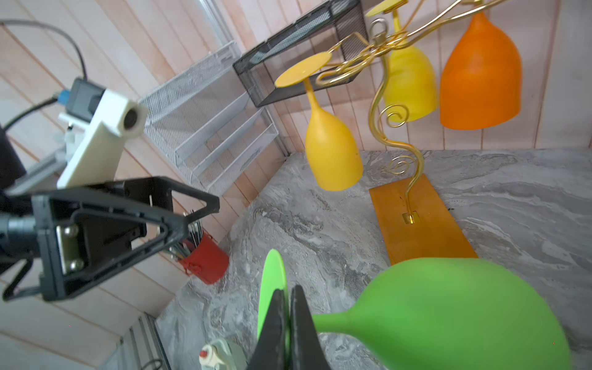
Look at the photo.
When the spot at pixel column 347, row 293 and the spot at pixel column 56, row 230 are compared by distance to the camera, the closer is the spot at pixel column 56, row 230.
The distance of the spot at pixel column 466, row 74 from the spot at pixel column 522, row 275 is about 27.1 centimetres.
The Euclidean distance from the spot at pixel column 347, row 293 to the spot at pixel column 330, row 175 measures 22.1 centimetres.
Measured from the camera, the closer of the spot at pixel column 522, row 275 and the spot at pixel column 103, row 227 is the spot at pixel column 103, row 227.
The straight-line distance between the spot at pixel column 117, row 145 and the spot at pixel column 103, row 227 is 7.7 centimetres.
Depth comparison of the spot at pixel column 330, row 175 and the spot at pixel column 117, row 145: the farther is the spot at pixel column 330, row 175.
